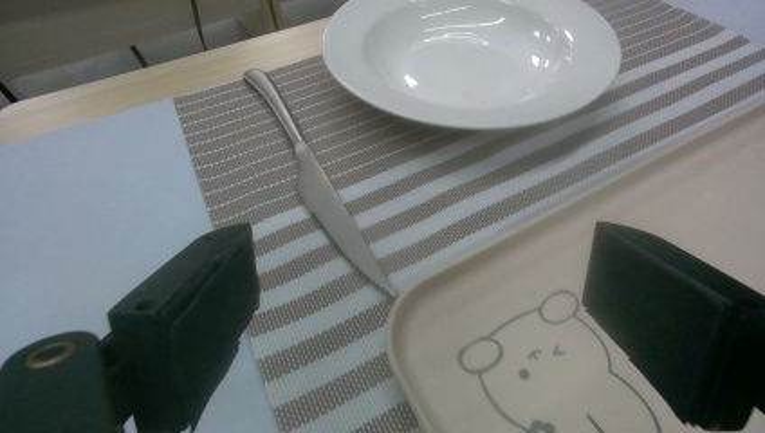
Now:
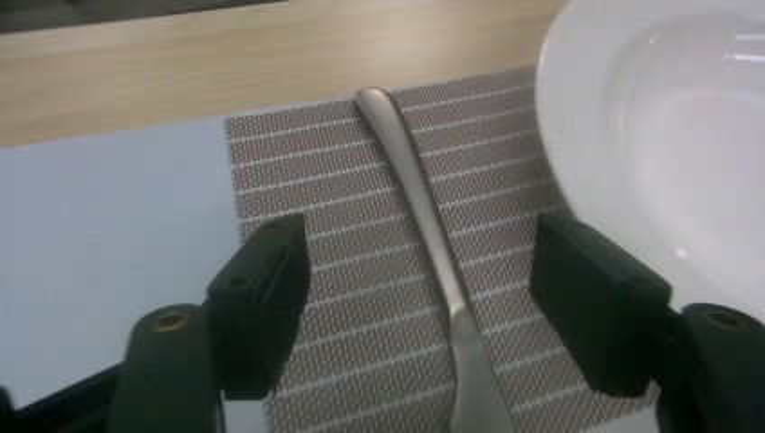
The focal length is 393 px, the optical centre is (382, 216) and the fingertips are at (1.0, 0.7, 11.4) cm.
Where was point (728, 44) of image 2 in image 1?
[424, 20]
